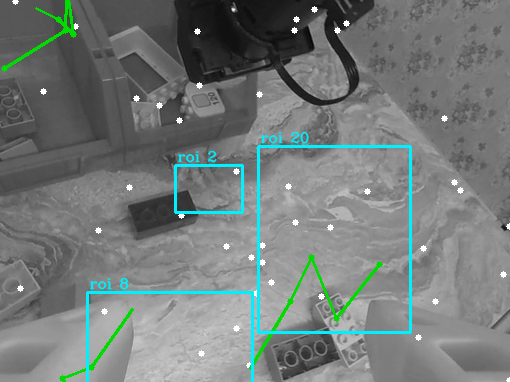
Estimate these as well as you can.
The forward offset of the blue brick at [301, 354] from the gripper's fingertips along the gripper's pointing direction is 0.178 metres.
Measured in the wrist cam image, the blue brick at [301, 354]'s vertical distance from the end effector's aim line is 0.227 metres down.
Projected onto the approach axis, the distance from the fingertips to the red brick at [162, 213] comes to 0.254 metres.
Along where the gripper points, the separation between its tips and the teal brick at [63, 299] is 0.155 metres.
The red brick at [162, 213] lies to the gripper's left.
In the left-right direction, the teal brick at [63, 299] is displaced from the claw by 0.145 metres left.
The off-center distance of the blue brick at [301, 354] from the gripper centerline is 0.051 metres right.
